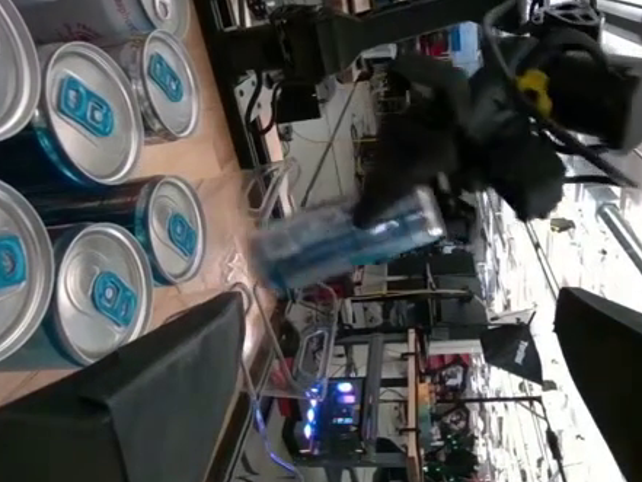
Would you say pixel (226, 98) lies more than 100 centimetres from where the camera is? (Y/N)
N.
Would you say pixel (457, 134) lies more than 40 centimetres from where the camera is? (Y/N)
N.
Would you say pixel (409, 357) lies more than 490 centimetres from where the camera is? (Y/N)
N.
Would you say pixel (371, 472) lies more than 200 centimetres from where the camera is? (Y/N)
Y.
